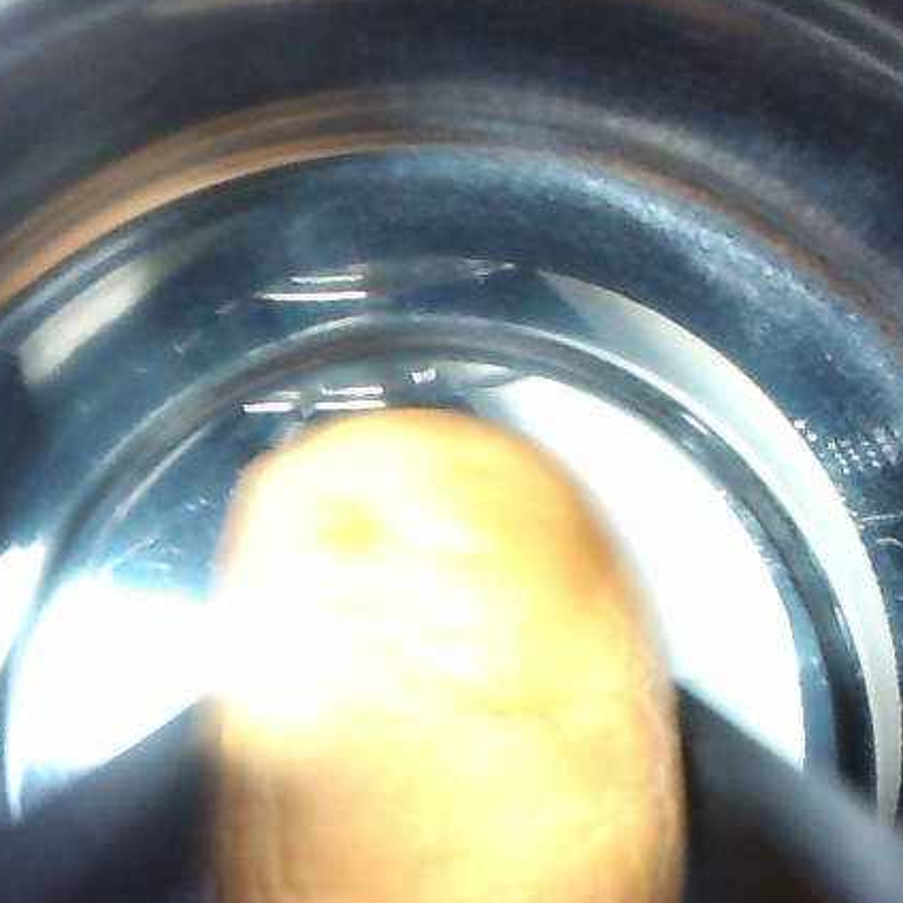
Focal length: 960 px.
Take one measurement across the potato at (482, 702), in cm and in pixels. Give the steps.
True size ~ 4.8 cm
Endpoints: (222, 702), (671, 702)
Apparent size = 671 - 222 = 449 px
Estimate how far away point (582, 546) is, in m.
0.10
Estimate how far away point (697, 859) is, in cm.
10.8
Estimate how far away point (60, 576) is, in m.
0.16
